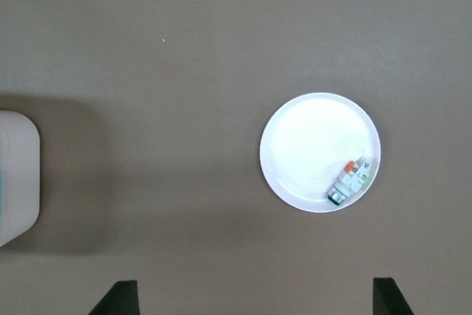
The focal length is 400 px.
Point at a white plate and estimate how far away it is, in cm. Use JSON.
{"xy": [319, 132], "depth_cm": 62.1}
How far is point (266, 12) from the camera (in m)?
0.609
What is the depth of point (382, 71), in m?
0.612
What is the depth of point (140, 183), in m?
0.639
